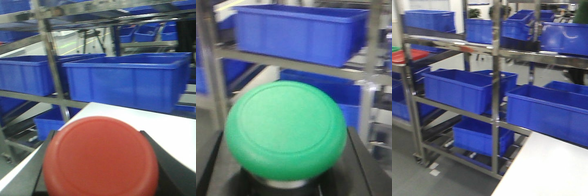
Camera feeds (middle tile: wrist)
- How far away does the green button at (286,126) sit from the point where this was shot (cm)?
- 9.0 cm
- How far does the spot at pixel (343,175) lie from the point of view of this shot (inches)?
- 3.6 in
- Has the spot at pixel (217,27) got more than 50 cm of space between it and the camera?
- yes
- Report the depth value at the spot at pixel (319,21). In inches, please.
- 38.1 in
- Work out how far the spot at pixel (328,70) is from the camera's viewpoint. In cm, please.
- 103.8 cm
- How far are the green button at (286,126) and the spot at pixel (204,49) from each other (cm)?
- 121.4 cm
